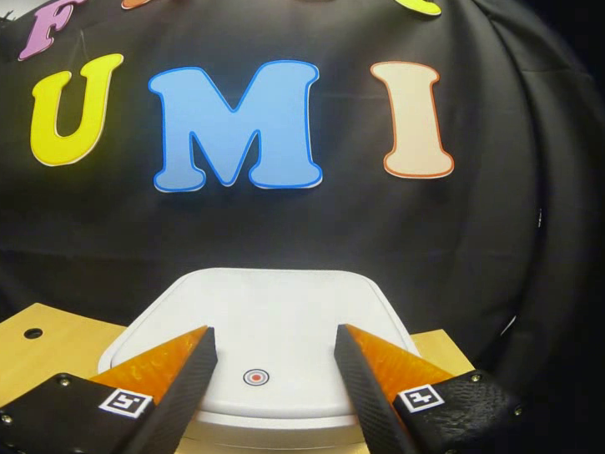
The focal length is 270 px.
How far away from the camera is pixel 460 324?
585 mm

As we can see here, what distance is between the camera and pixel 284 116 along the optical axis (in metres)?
0.454

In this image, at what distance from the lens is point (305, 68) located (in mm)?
433

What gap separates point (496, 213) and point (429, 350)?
393 mm

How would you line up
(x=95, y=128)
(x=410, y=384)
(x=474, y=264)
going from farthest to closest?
(x=474, y=264) → (x=95, y=128) → (x=410, y=384)

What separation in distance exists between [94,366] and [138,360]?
40.7cm

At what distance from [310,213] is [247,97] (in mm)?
276

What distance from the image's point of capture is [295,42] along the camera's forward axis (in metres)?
0.418

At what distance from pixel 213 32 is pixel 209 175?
1.188ft

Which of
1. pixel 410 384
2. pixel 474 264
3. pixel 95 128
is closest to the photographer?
pixel 410 384

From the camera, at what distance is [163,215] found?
47.1 centimetres

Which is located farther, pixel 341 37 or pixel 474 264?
pixel 474 264

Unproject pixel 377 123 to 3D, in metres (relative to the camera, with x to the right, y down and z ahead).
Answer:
(0.150, -0.226, 0.471)

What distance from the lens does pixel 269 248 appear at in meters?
0.509

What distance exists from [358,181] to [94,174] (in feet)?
1.778

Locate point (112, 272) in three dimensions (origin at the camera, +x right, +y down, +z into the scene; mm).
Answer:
(-416, 118, 476)

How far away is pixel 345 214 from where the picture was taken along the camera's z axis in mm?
507

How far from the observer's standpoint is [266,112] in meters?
0.448

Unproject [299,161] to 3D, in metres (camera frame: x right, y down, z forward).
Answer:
(-0.003, -0.135, 0.476)

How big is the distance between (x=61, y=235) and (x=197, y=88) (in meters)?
0.488

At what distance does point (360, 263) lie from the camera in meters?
0.531

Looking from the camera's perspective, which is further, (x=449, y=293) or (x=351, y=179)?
(x=449, y=293)

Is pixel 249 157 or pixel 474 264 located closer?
pixel 249 157
